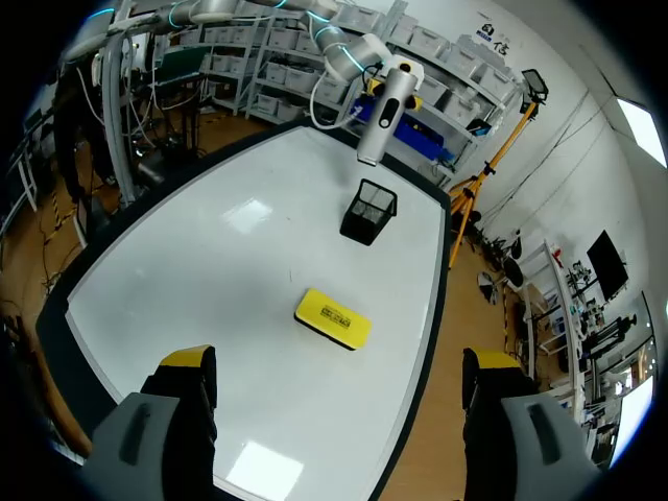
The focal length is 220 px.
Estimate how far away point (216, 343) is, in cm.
24.8
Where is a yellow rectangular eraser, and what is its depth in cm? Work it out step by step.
Location: (318, 312)
Edge pixels: (300, 301), (366, 338)
Span in the image = √((366 - 300)² + (338 - 301)²) = 76 px
True span ≈ 10.9 cm
Distance from the camera = focal length × true span / span in the image = 220 × 10.9 / 76 = 31.6 cm
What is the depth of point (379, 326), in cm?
35.3
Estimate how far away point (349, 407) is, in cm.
25.8
